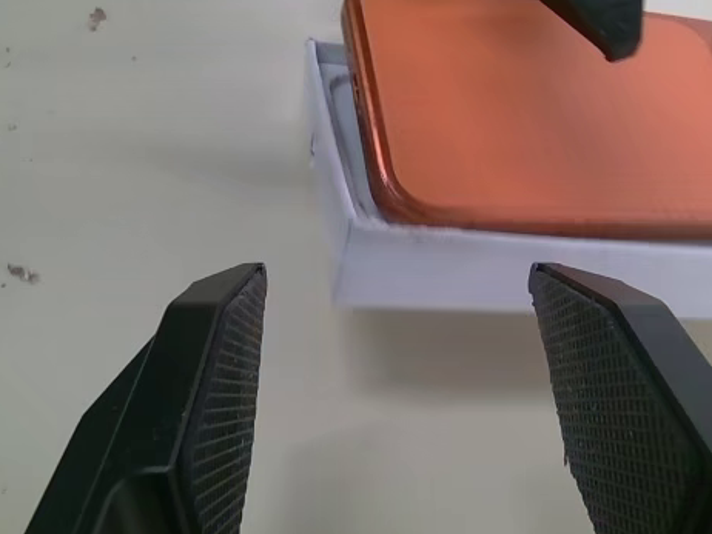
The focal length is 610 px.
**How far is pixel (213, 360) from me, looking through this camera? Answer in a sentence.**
Pixel (213, 360) lies at roughly 70 millimeters from the camera.

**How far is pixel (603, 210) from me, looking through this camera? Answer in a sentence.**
Pixel (603, 210) lies at roughly 121 millimeters from the camera.

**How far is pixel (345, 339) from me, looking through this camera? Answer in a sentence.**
Pixel (345, 339) lies at roughly 138 millimeters from the camera.

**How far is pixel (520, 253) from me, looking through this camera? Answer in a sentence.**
Pixel (520, 253) lies at roughly 119 millimeters from the camera.

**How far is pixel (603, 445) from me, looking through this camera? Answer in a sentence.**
Pixel (603, 445) lies at roughly 77 millimeters from the camera.

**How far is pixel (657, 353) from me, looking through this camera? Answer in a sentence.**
Pixel (657, 353) lies at roughly 68 millimeters from the camera.

